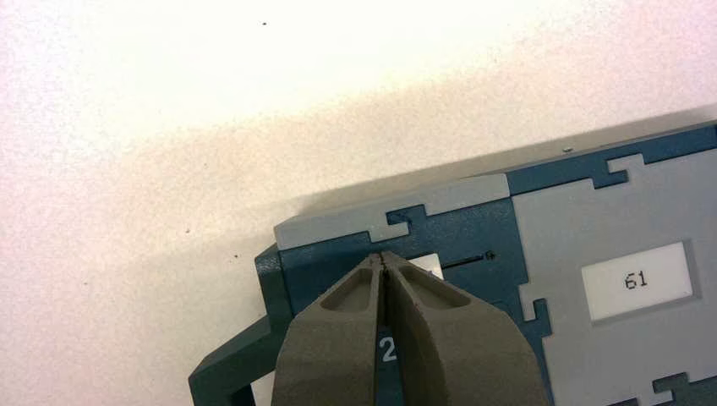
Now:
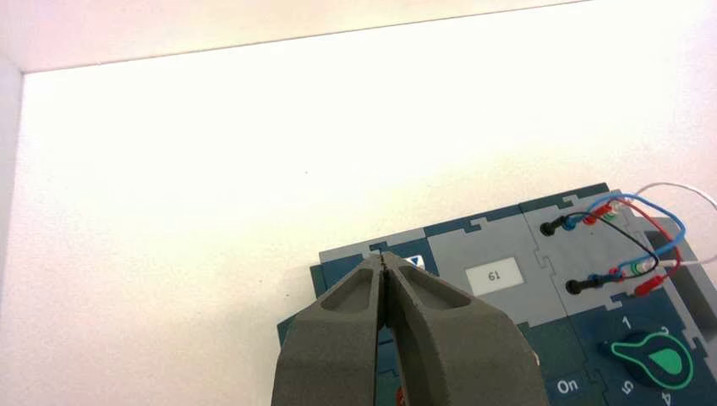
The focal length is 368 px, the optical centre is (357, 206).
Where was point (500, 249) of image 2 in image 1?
[659, 226]
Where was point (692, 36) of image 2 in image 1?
out of view
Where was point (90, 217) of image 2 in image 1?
out of view
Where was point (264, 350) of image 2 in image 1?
[200, 342]
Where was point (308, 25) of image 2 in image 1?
out of view
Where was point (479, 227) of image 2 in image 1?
[626, 176]
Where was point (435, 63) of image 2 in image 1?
out of view
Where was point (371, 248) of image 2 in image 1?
[390, 218]
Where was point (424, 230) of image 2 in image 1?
[509, 179]
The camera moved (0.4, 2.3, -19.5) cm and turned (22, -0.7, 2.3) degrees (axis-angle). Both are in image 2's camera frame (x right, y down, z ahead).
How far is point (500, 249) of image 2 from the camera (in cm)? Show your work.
Same point in image 1: (659, 226)
Lens distortion: small
Without the rotation = (659, 226) rotated by (-22, 0.7, -2.3) degrees = (700, 365)
Disparity in x = 700 − 500 = 200 px
Pixels from centre = 700 − 357 = 343 px
Depth = (focal length × move right − pixels from centre × move ahead) / disparity = (368 × 0.4 − 343 × (-19.5)) / 200 = (147.2 − (-6688.5)) / 200 = 6835.7 / 200 = 34.2 cm
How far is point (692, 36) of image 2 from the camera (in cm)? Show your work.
Same point in image 1: out of view, so can't triangulate
Depth by eye ≈ 57.0 cm
